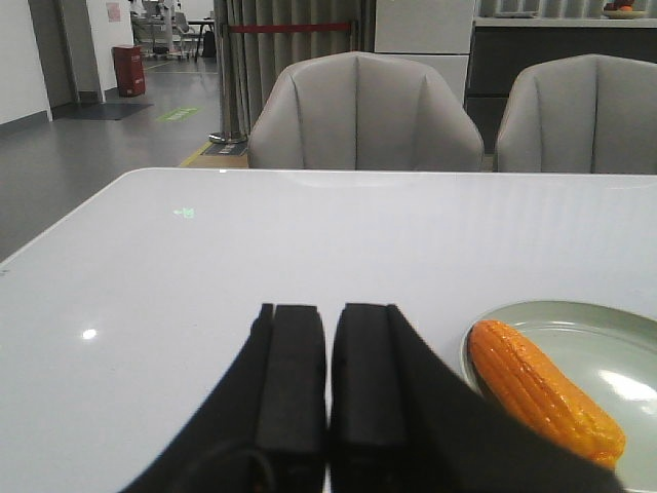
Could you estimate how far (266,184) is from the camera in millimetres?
820

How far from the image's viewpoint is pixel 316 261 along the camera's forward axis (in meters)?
0.572

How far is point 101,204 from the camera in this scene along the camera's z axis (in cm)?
73.1

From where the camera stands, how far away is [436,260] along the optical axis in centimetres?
57.0

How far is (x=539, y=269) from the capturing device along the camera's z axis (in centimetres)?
54.6

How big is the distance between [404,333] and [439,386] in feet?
0.067

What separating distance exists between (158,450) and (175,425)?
0.022 metres

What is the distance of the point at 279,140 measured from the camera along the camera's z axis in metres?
1.067

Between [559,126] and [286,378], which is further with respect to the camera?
[559,126]

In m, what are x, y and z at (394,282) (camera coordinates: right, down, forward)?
(0.068, 0.062, 0.524)

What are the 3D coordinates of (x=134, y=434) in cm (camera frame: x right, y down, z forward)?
(-13.0, 14.1, 33.9)

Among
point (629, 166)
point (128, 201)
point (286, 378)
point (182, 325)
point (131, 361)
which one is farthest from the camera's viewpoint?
point (629, 166)

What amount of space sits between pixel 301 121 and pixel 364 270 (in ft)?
2.083

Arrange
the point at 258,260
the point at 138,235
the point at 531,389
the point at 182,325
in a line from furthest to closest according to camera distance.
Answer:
the point at 138,235 → the point at 258,260 → the point at 182,325 → the point at 531,389

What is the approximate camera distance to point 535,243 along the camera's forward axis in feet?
1.990

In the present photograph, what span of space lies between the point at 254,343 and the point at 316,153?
105.6cm

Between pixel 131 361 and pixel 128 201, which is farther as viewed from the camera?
pixel 128 201

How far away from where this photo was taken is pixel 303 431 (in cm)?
7.4

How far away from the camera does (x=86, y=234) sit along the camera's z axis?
628 mm

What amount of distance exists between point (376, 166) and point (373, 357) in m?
1.079

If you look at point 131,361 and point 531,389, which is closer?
point 531,389

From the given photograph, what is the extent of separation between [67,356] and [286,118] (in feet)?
2.479

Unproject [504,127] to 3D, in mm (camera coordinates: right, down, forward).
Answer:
(372, -204, 1074)
